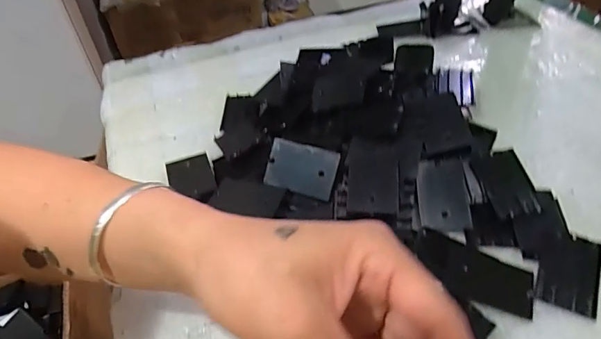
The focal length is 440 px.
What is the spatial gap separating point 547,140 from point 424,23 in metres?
0.216

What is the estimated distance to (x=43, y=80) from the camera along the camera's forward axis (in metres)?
1.504

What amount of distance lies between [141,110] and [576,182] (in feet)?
1.311

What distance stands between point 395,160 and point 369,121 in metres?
0.041

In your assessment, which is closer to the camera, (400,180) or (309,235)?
(309,235)

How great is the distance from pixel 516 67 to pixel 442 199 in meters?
0.215

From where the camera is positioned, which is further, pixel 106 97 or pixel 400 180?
pixel 106 97

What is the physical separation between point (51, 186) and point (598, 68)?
508 mm

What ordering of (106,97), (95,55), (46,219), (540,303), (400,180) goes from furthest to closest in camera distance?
(95,55) → (106,97) → (400,180) → (540,303) → (46,219)

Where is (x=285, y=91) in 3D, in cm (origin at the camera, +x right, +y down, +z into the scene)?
(-1.4, -7.3, 40.6)

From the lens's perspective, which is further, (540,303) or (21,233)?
(540,303)

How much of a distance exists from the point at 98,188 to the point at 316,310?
0.457 feet

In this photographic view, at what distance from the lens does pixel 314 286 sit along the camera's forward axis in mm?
163

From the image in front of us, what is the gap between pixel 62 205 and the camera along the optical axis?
0.225 meters

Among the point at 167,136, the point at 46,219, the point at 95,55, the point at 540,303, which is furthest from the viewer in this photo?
the point at 95,55

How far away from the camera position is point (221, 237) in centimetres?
18.0

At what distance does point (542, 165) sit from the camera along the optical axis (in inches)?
13.82

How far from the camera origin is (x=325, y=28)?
0.528 metres

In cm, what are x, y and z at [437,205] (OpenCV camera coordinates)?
(10.1, 2.6, 32.1)

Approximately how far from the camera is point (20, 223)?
0.228m

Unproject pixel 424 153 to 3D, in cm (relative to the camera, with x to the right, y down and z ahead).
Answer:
(9.6, -1.2, 33.8)

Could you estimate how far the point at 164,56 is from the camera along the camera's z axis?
0.520m

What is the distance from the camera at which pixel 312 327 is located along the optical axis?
0.510 ft
